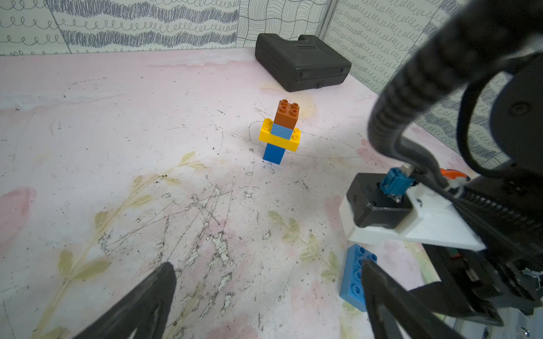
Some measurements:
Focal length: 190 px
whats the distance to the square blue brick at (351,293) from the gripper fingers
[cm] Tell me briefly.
Roughly 18.1 cm.

